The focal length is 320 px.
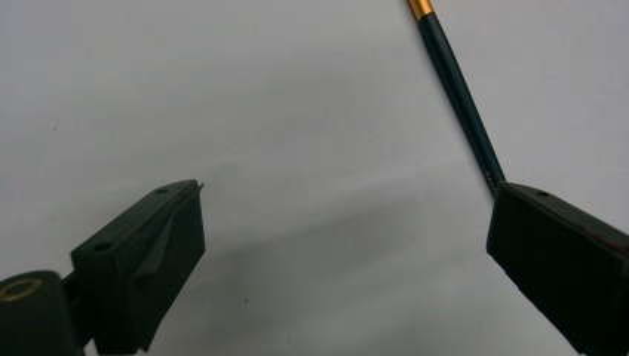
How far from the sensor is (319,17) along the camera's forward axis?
137mm

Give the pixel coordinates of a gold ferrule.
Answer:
(422, 8)

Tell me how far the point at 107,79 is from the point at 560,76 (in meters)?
0.192

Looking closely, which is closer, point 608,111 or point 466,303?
point 466,303

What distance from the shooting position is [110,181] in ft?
0.368

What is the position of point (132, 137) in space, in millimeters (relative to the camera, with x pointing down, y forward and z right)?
(-15, 116, -66)

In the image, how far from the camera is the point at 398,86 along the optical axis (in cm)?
13.5

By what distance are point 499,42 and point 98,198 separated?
177 mm

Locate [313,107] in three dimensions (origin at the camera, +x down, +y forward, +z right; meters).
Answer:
(-0.028, 0.128, -0.001)

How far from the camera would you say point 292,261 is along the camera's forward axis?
0.115 m

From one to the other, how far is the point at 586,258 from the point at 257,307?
0.092 metres

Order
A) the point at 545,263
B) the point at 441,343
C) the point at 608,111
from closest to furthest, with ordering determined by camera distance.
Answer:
the point at 545,263, the point at 441,343, the point at 608,111

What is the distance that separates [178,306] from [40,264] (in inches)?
1.80

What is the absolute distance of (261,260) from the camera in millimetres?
113

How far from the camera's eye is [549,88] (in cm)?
14.4

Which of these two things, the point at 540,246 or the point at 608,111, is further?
the point at 608,111

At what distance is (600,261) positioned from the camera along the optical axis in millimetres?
62

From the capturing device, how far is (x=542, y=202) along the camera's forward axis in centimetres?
7.7
